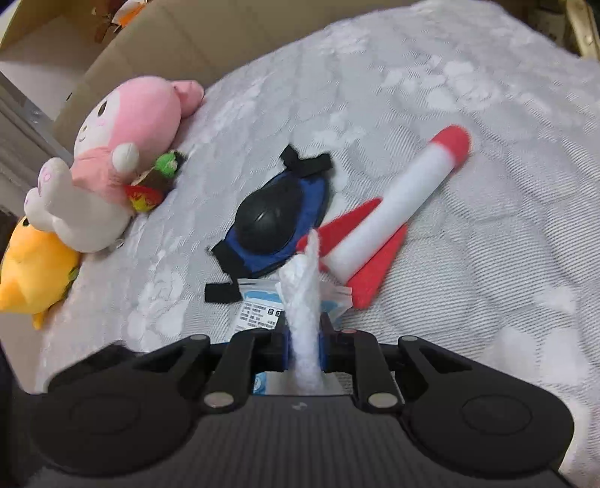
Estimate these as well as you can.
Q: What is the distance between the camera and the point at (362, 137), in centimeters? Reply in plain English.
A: The point at (362, 137) sits about 27.1 cm away.
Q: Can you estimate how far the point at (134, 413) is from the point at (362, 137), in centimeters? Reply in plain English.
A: Best guess: 29.4 cm.
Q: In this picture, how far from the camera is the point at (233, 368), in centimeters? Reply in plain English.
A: Roughly 7.2 cm from the viewpoint.
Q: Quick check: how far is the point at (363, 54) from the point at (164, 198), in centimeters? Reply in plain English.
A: Close to 40.4 cm.
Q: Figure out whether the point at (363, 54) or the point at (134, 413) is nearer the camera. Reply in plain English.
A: Closer: the point at (134, 413)
